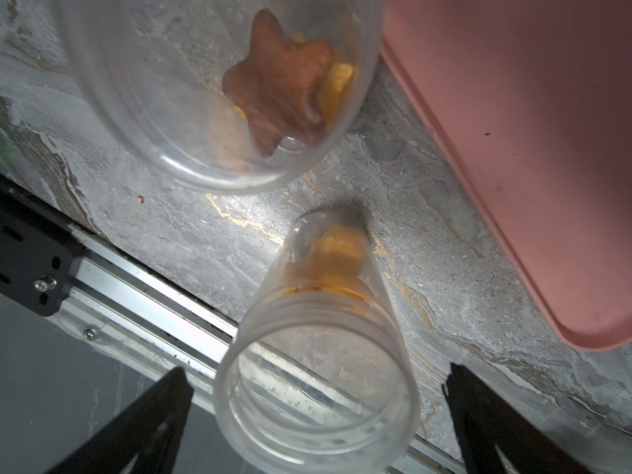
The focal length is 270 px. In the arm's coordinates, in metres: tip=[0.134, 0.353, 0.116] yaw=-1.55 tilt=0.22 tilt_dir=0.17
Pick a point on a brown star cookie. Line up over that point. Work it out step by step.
Brown star cookie: at (277, 82)
Where the gripper would land: (327, 266)
Error right in the image ≈ -0.019 m
Error up in the image ≈ 0.099 m
Image right, in the arm's axes = (cos(yaw), sin(yaw)) = (cos(-1.55), sin(-1.55)) = (0.021, -1.000)
Image up, in the arm's axes = (-sin(yaw), cos(yaw)) = (1.000, 0.021)
Move = error right * image right + error up * image up = -0.019 * (0.021, -1.000) + 0.099 * (1.000, 0.021) = (0.099, 0.021) m
Goal = tip + move = (0.134, 0.353) + (0.099, 0.021) = (0.233, 0.374) m
Length of the move = sqrt(0.099^2 + 0.021^2) = 0.101 m
Already lined up (within 0.02 m)? 0.101 >= 0.02, so no
